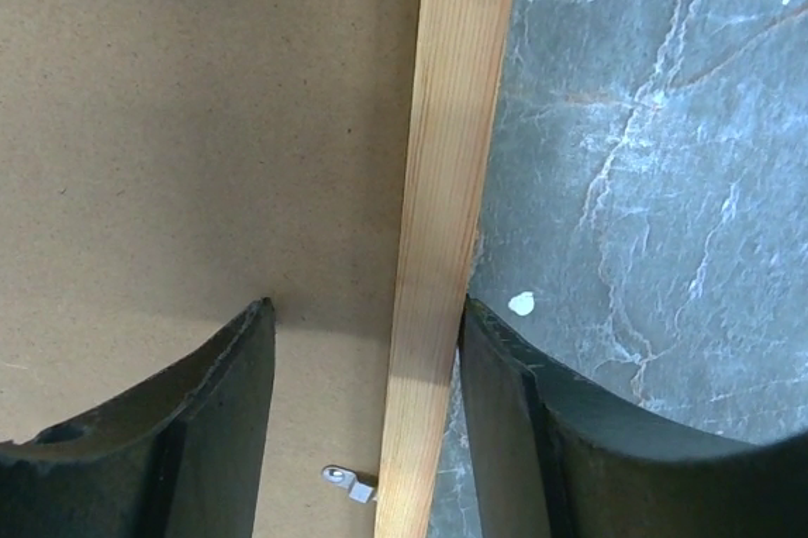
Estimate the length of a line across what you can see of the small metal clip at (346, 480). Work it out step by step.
Physical size: about 1.8 cm
Edge pixels: (325, 466), (372, 499)
Apparent size = sqrt((372 - 325)^2 + (499 - 466)^2) = 57 px
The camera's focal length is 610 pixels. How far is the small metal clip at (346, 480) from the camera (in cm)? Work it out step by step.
Depth = focal length * physical size / apparent size = 610 * 1.8 / 57 = 19.3 cm
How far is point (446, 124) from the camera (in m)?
0.122
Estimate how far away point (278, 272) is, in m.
0.154
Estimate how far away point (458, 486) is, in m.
0.191
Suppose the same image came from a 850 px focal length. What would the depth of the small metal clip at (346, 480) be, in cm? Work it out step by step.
Depth = focal length * physical size / apparent size = 850 * 1.8 / 57 = 26.8 cm
